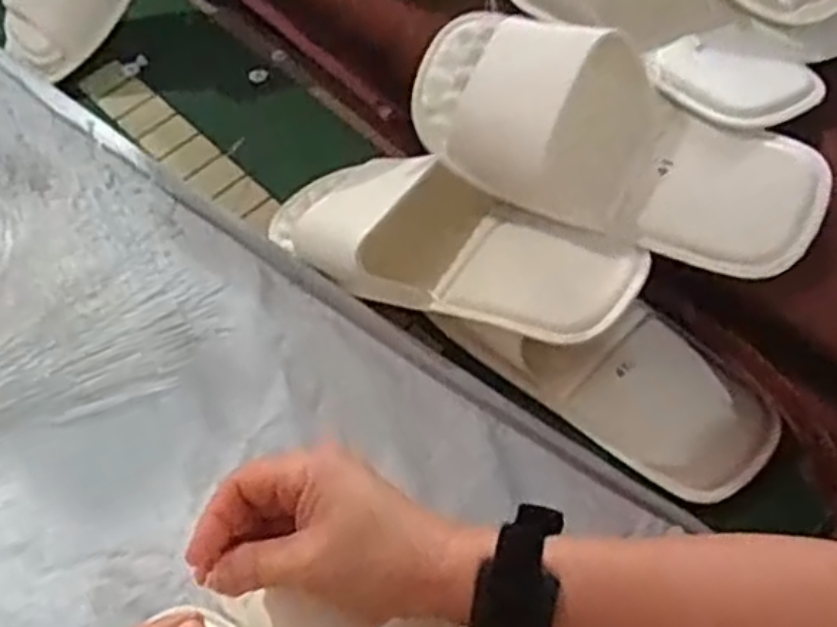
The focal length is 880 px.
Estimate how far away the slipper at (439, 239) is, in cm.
54.4
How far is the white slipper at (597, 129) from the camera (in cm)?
50.2
